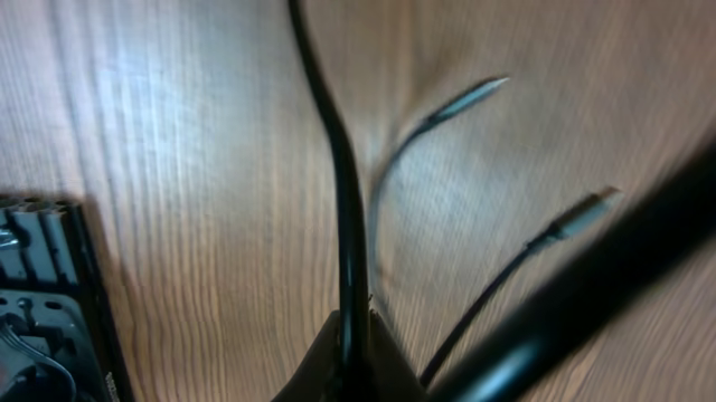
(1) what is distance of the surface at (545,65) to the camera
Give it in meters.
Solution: ~0.189 m.
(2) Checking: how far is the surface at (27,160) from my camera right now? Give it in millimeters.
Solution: ~223 mm.
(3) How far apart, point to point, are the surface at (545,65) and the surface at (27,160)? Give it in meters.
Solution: ~0.308 m.
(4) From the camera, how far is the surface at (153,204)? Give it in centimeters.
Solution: ~23.2 cm.
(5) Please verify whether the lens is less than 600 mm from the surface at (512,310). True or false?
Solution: True.
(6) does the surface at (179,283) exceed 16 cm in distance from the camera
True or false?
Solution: True.
